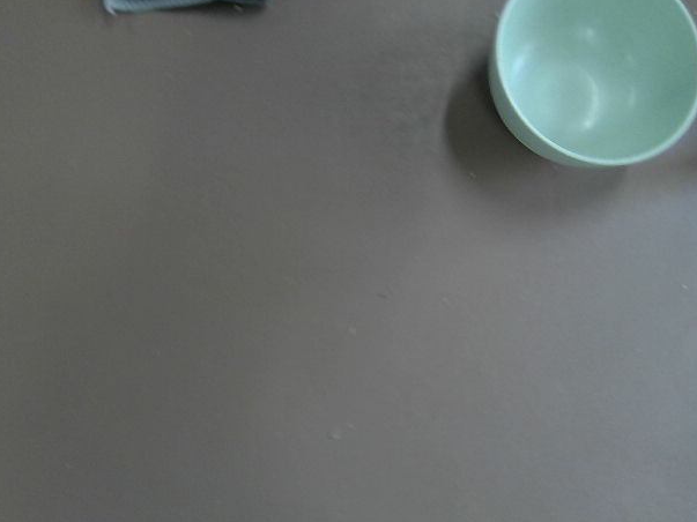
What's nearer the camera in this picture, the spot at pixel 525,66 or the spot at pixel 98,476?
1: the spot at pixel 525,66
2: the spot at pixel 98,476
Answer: 2
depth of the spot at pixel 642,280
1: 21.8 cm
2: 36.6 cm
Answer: 2
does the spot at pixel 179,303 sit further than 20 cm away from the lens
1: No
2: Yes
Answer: 2
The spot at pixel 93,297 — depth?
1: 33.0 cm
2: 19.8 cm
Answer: 1
